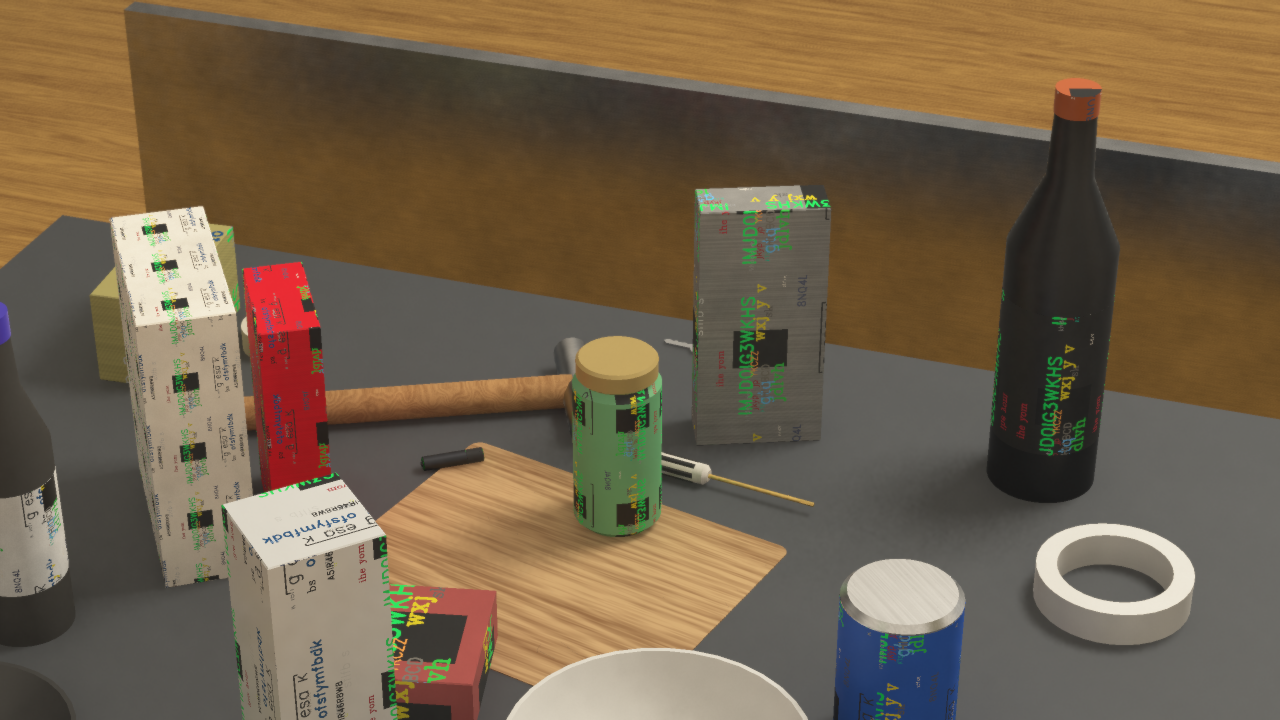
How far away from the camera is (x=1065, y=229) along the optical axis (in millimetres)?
1659

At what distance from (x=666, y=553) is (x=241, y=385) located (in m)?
0.311

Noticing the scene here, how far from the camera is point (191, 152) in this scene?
2.248 m

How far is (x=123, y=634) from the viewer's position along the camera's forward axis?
1.626m

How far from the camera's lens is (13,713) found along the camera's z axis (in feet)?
5.060

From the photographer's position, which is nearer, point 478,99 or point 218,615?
point 218,615

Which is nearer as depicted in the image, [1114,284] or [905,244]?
[1114,284]

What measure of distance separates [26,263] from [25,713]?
1.995 ft

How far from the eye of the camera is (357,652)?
4.661ft

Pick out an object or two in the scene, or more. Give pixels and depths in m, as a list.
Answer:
- battery (452, 459): 1.789 m
- bottle (1055, 317): 1.682 m

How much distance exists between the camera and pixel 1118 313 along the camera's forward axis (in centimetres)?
202.9

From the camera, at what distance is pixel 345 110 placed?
217.3 centimetres

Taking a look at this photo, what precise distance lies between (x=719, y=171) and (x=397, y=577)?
554 mm

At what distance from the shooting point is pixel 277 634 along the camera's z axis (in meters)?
1.387

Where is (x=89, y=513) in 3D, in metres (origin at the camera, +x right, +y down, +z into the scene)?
(-0.383, 0.107, 1.745)

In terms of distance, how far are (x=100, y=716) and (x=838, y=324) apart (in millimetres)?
796

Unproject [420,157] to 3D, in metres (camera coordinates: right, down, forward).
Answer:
(-0.190, -0.175, 2.172)

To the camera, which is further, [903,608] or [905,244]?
[905,244]
